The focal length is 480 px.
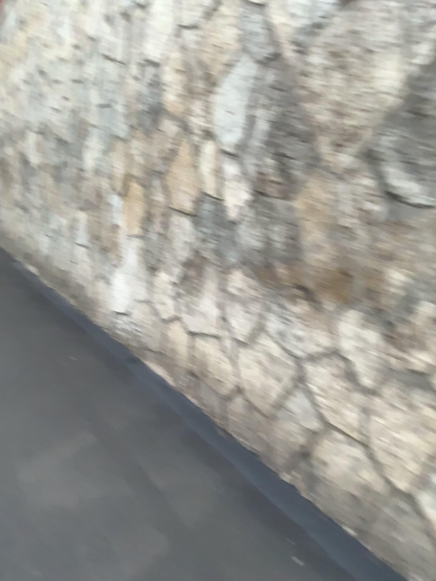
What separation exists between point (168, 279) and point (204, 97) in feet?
4.07

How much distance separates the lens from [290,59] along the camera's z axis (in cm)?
208

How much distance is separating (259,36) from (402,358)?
1597 mm

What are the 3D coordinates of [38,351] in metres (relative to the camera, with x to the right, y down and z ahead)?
(-1.51, 0.57, 4.04)

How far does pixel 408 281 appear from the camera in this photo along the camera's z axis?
5.50 feet

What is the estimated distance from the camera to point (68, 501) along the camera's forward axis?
223 cm

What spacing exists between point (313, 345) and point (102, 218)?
2882 mm

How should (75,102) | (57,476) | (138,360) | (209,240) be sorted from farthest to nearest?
(75,102), (138,360), (209,240), (57,476)

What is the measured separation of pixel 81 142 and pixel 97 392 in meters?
2.66

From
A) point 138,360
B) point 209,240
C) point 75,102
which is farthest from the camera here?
point 75,102

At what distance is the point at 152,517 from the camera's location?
213 centimetres

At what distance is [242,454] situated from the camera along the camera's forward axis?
2611 millimetres

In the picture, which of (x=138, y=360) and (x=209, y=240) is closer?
(x=209, y=240)

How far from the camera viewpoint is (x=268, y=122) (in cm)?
226

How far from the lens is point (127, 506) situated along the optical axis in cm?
220

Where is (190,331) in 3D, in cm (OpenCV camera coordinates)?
(-17, 31, 316)

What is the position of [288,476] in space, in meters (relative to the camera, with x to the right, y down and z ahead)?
(0.36, 0.96, 2.38)

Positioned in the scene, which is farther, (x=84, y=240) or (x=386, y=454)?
(x=84, y=240)

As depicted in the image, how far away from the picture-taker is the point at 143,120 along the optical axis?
345 cm

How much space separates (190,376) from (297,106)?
1866mm

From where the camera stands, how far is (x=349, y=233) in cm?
189

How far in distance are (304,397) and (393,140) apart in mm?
1190
